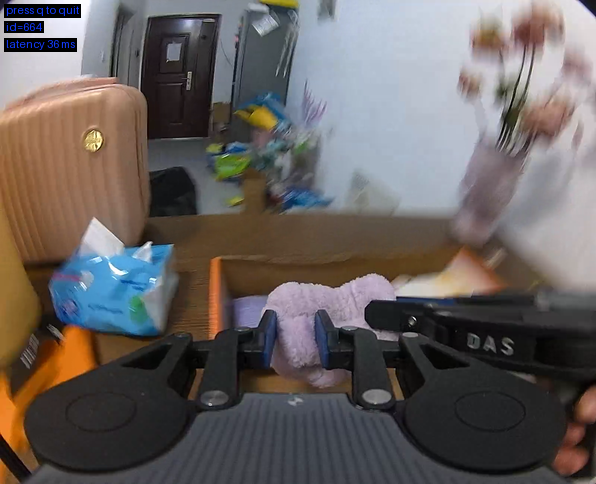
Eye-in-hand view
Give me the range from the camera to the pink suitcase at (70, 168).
24 cm.

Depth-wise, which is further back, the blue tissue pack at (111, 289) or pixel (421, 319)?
The blue tissue pack at (111, 289).

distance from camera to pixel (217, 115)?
367 cm.

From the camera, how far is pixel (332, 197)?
180 cm.

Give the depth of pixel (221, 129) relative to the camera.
341 cm.

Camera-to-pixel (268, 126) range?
226 cm.

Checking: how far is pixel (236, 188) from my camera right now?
249 cm.

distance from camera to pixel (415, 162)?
104 cm.

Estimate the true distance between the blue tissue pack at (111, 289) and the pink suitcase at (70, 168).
16 cm.

